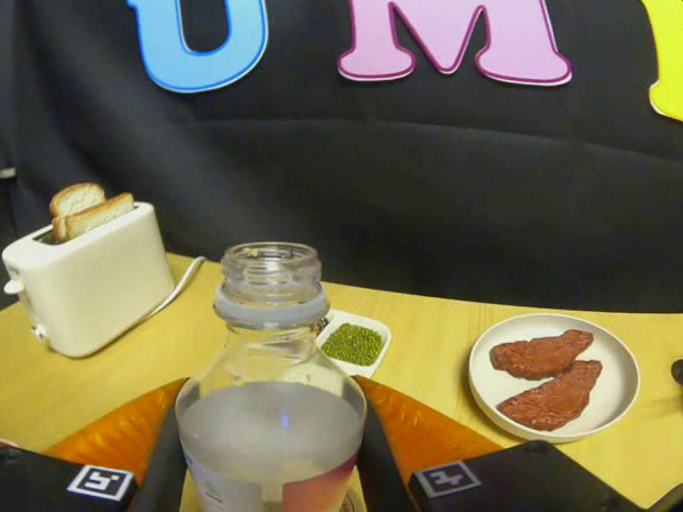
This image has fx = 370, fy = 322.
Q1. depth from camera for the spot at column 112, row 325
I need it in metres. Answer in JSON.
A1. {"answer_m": 0.417}

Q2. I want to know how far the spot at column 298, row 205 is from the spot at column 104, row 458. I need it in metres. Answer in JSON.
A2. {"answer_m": 0.569}

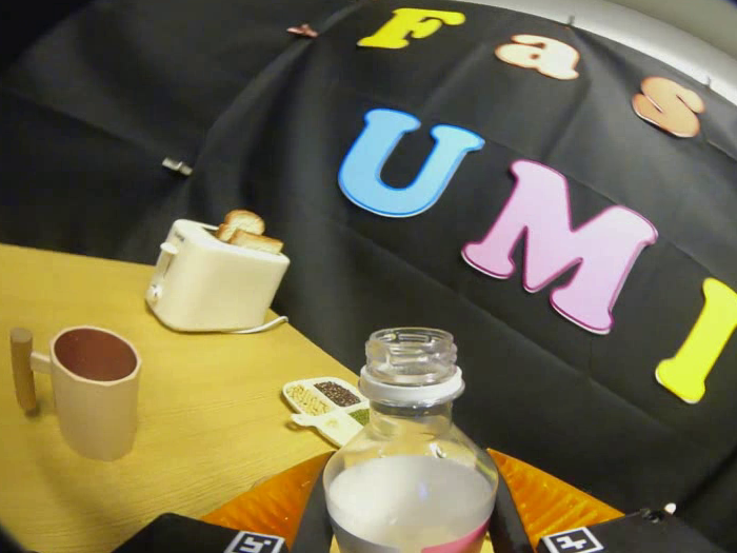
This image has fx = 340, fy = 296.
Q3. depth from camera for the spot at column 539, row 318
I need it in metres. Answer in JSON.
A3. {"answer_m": 0.610}

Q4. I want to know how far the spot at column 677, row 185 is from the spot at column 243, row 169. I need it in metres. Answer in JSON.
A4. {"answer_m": 1.183}

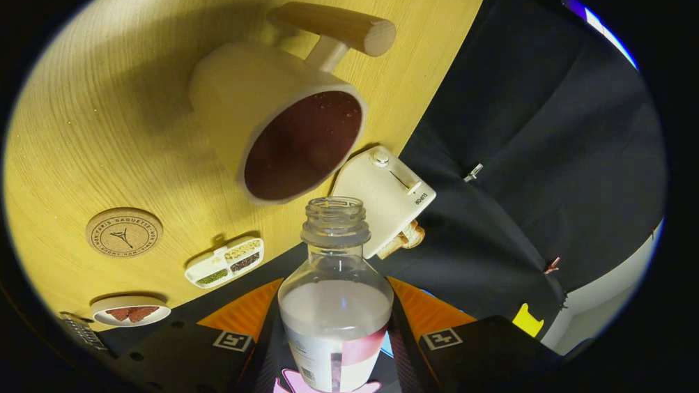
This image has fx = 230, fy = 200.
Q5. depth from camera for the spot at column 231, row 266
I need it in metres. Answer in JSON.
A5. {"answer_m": 0.357}

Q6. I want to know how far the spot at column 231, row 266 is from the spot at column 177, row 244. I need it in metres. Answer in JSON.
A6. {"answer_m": 0.143}

